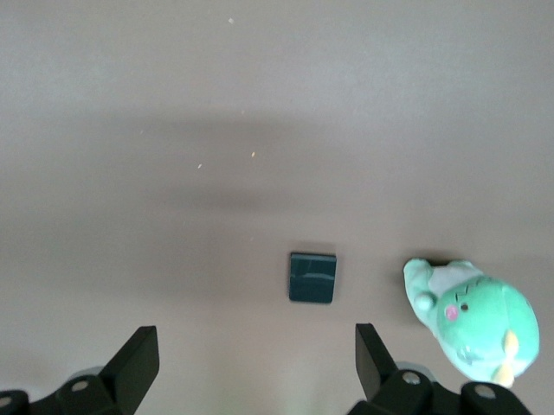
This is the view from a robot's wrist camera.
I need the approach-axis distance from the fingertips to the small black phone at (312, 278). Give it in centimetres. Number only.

35

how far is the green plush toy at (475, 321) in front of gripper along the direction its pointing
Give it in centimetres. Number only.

19

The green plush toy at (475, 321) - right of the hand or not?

yes

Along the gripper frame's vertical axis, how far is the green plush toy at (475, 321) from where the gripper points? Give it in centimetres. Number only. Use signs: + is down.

9

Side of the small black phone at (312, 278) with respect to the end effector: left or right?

right

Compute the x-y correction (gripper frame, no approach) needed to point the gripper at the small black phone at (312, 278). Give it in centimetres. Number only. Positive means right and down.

7, 9

